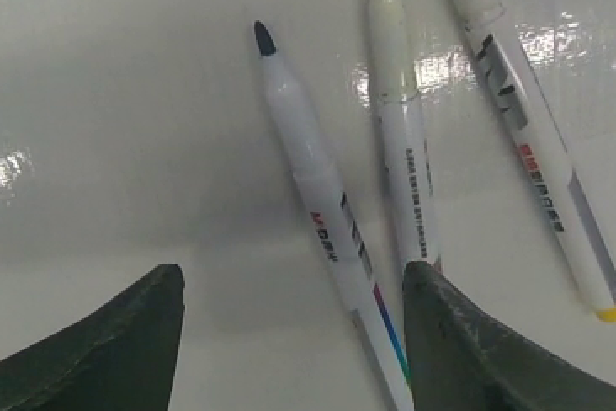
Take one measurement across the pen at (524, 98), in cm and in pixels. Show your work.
Physical span ≈ 1.0 cm
Edge pixels: (498, 110), (541, 91)
Span in the image = √((541 − 498)² + (110 − 91)²) = 47 px
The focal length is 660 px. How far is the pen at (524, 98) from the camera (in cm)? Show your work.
Depth = focal length × physical span ÷ span in the image = 660 × 1.0 ÷ 47 = 14.0 cm
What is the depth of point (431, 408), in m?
0.113
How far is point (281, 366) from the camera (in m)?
0.183
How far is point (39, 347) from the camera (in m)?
0.096
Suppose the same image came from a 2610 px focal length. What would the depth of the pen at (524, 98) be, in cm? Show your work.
Depth = focal length × physical span ÷ span in the image = 2610 × 1.0 ÷ 47 = 55.5 cm
